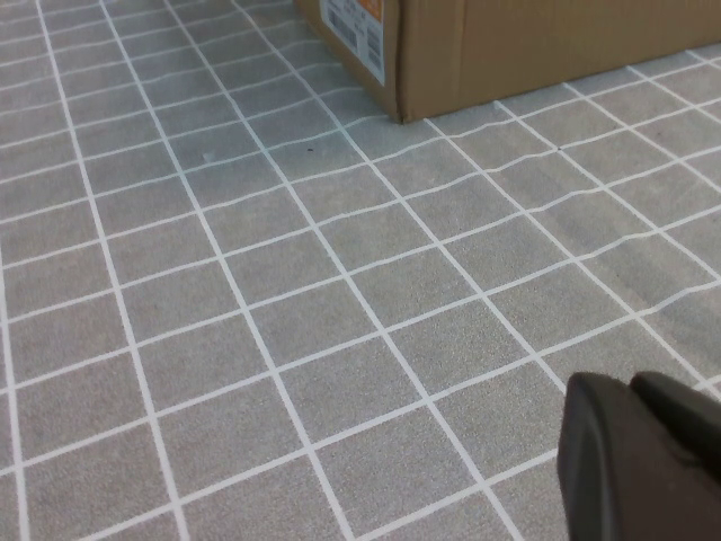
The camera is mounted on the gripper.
Let me know the depth of the point at column 204, row 347. A rough figure will do. Don't use digits.
twenty-eight centimetres
Given the point at column 488, row 437 and the printed label @ column 355, row 27, return the one closer to the camera.
the point at column 488, row 437
Camera-to-point at column 310, row 284 range? A rough figure will do. Don't use digits.
thirty-one centimetres
Tell me: the point at column 543, row 416 or the point at column 246, row 138, which is nearer the camera?
the point at column 543, row 416
Which one is closer to the lens, the point at column 450, row 404 or the point at column 631, row 145, in this image?
the point at column 450, row 404
